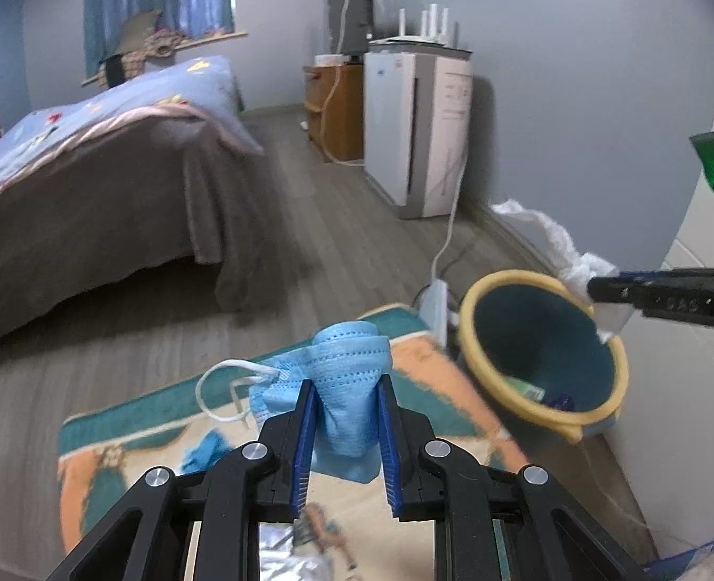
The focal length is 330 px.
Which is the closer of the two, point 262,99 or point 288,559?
point 288,559

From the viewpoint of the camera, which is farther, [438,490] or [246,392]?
[246,392]

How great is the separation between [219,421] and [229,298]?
0.485 meters

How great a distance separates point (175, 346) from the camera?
0.668 metres

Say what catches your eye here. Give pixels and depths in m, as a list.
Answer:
- bin (472, 340): 0.347 m
- blue face mask (343, 377): 0.112 m

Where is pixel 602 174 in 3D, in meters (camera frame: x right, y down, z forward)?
(0.560, -0.272, 0.551)

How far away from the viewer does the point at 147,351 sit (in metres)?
0.650

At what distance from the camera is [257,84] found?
8.129 ft

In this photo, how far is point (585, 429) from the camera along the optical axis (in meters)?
0.260

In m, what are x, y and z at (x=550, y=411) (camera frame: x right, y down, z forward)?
(0.201, 0.121, 0.276)

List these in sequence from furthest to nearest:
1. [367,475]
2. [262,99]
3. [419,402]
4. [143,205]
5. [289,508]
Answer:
[262,99]
[143,205]
[419,402]
[367,475]
[289,508]

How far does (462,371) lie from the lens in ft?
1.190

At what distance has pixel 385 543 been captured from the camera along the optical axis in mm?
221

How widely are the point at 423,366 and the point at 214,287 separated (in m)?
0.658

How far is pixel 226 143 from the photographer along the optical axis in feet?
2.080

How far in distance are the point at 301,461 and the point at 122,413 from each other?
1.147 feet

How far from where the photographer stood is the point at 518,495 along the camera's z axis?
6.1cm

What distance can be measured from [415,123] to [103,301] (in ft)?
3.563
